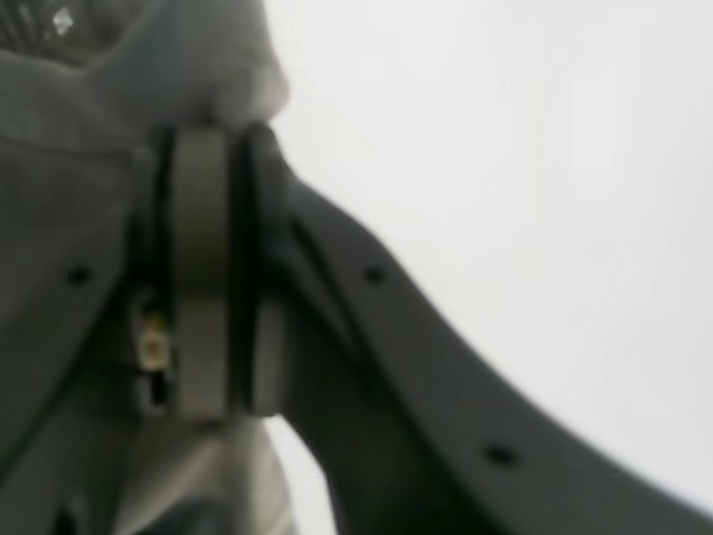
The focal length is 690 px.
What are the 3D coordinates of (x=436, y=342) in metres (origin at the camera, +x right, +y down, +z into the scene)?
(0.008, 0.008, 0.077)

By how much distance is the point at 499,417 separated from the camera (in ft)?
0.222

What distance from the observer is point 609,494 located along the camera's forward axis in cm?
6.1

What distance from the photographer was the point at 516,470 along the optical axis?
6.2 centimetres

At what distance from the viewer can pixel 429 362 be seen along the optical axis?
7.4 centimetres

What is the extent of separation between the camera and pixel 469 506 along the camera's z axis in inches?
2.32

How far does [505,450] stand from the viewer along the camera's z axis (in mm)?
64

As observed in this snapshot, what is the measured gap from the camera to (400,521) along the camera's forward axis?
72 millimetres

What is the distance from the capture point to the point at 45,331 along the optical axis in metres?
0.072

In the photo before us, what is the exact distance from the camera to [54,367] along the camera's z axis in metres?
0.067
